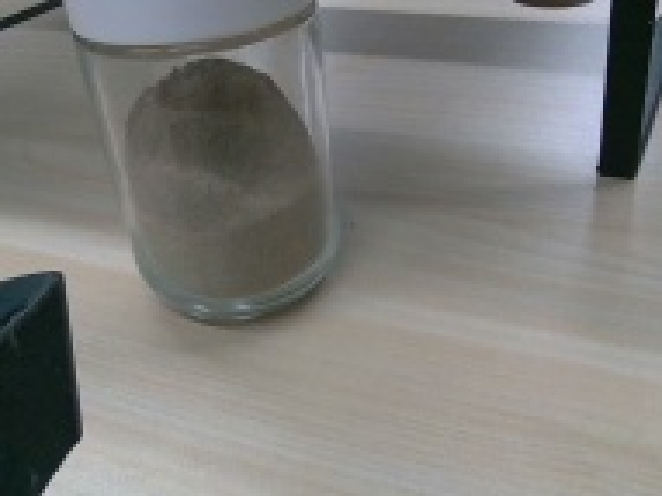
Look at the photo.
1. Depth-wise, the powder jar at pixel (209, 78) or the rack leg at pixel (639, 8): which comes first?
the powder jar
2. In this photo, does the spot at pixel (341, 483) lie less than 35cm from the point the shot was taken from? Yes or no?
yes
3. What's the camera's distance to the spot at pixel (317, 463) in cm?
16.1cm
